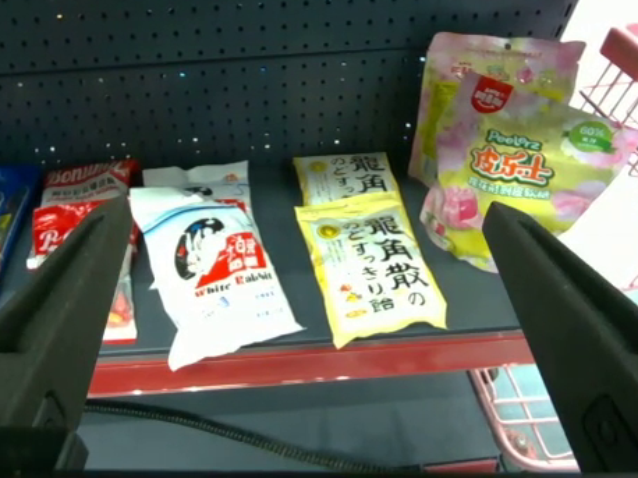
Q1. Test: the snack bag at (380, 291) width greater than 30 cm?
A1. no

